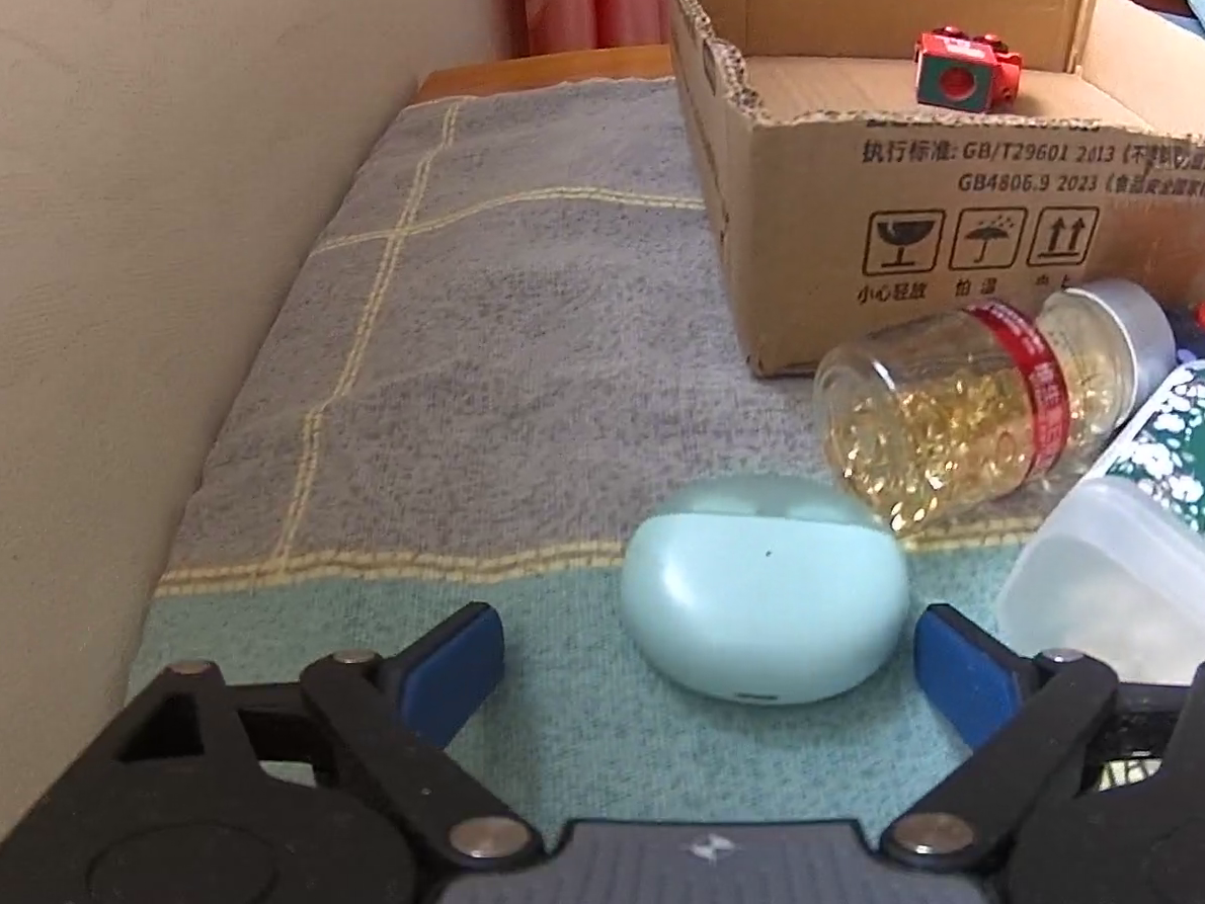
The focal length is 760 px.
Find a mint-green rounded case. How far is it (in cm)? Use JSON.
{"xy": [767, 596], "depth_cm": 13.9}
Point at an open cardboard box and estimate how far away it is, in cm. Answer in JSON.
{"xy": [1024, 190], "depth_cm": 17.2}
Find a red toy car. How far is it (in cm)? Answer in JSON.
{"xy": [963, 70], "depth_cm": 30.4}
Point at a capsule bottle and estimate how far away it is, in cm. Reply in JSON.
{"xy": [974, 404], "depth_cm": 15.1}
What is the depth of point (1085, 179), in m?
0.17
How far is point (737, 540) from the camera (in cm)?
14.8
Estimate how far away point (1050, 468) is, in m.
0.16
